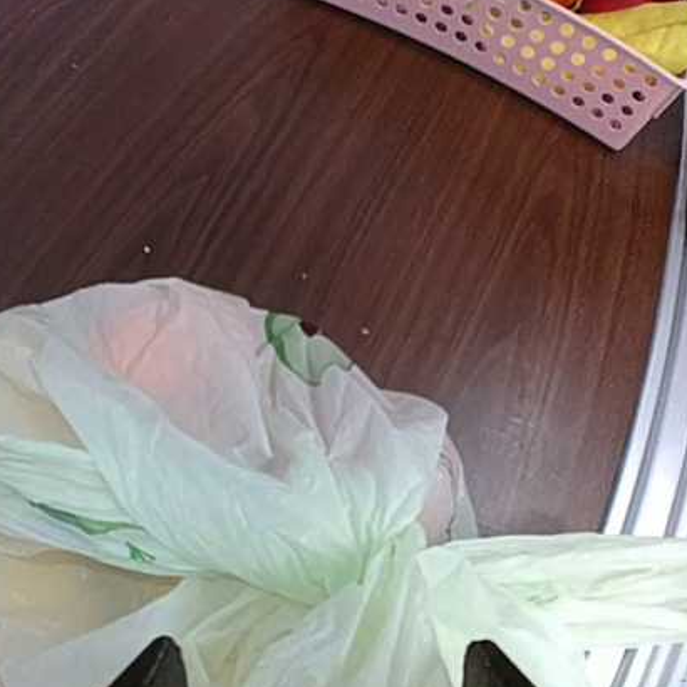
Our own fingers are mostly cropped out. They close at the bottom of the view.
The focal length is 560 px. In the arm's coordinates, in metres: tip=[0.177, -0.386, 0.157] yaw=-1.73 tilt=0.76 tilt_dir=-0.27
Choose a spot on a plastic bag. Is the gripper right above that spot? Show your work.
Plastic bag: at (144, 461)
Spot straight below the gripper: (286, 607)
Gap right in the picture: about -0.043 m
Gap up in the picture: about 0.045 m
Picture right, in the arm's axes = (cos(yaw), sin(yaw)) = (cos(-1.73), sin(-1.73)) = (-0.159, -0.987)
Picture up, in the arm's axes = (-sin(yaw), cos(yaw)) = (0.987, -0.159)
Move = gap right * picture right + gap up * picture up = -0.043 * (-0.159, -0.987) + 0.045 * (0.987, -0.159) = (0.051, 0.035) m
New position = tip + move = (0.177, -0.386) + (0.051, 0.035) = (0.228, -0.351) m
Distance to move = sqrt(0.051^2 + 0.035^2) = 0.062 m
Lined up (within 0.02 m)? 0.062 >= 0.02, so no
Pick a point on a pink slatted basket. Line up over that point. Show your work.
Pink slatted basket: at (446, 4)
Spot straight below the gripper: (286, 607)
Gap right in the picture: about 0.087 m
Gap up in the picture: about 0.343 m
Picture right, in the arm's axes = (cos(yaw), sin(yaw)) = (cos(-1.73), sin(-1.73)) = (-0.159, -0.987)
Picture up, in the arm's axes = (-sin(yaw), cos(yaw)) = (0.987, -0.159)
Move = gap right * picture right + gap up * picture up = 0.087 * (-0.159, -0.987) + 0.343 * (0.987, -0.159) = (0.325, -0.140) m
New position = tip + move = (0.177, -0.386) + (0.325, -0.140) = (0.502, -0.526) m
Distance to move = sqrt(0.325^2 + (-0.140)^2) = 0.354 m
Already lined up (within 0.02 m)? 0.354 >= 0.02, so no
